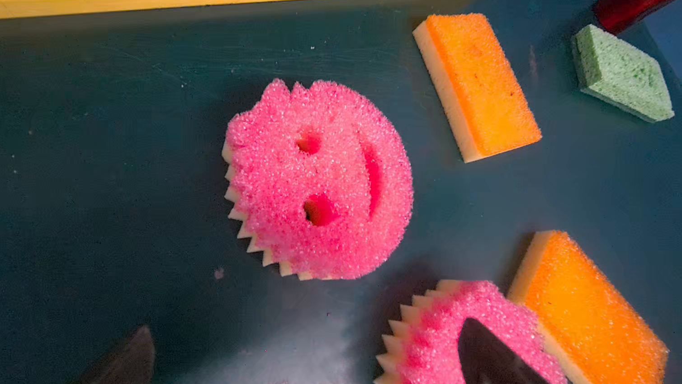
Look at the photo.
From the camera's viewpoint, on which side of the pink sponge near (321, 184) is the orange sponge near (493, 122) not located: left or right? Return JSON.
Answer:
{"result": "left"}
If a card slides sideways across the lens and the green sponge near (619, 73) is still visible after the pink sponge near (321, 184) is hidden, which side did the card come from, left or right? Return JSON.
Answer:
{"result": "left"}
Does nudging the orange sponge near (493, 122) toward the right edge of the picture mean closing in on the green sponge near (619, 73) sideways? Return JSON.
Answer:
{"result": "yes"}
If you swept your eyes up from the bottom edge of the picture, which of the orange sponge near (493, 122) or the pink sponge near (321, 184) would you come to first? Return JSON.
Answer:
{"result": "the pink sponge"}
